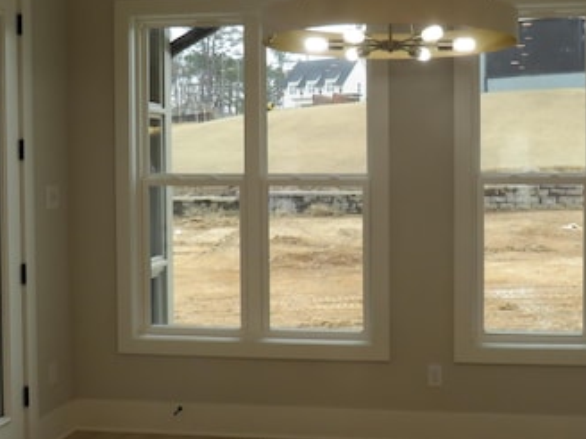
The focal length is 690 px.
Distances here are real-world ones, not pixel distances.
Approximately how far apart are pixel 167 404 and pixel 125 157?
138cm

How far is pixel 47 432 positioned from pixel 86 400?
0.28 meters

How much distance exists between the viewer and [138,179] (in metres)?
4.00

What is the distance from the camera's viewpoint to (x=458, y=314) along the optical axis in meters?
3.58

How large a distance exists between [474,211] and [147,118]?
1.90 meters

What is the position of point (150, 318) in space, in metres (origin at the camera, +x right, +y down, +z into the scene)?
(-0.79, 0.56, 4.09)

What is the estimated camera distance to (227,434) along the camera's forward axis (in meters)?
3.91

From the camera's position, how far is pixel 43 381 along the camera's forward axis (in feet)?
12.7

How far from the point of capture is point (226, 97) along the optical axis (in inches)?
155

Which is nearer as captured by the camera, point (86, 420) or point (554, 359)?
point (554, 359)

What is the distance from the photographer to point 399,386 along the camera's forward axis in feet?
12.1

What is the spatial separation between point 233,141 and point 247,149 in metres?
0.12

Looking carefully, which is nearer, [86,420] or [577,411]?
[577,411]

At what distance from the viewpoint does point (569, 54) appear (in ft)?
11.4

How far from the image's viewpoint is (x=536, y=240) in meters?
3.56

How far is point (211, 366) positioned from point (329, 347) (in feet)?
2.22

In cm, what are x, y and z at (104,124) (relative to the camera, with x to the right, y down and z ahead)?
(-103, -53, 399)

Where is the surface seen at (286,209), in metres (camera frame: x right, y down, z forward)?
(-0.03, -0.06, 3.87)

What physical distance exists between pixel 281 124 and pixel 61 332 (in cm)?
166

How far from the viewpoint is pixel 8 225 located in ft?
11.8
